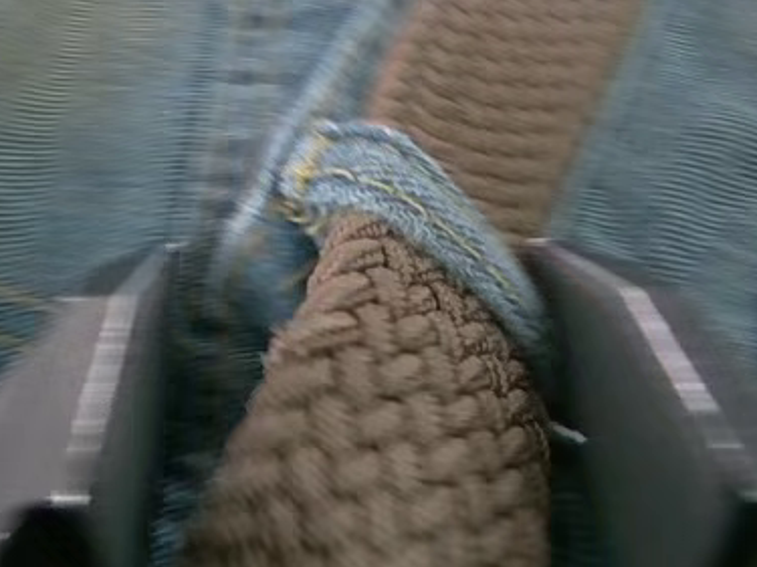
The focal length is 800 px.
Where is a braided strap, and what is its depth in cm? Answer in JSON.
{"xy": [370, 533], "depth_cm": 6.7}
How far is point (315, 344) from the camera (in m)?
0.08
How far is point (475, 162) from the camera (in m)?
0.10
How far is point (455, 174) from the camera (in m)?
0.10
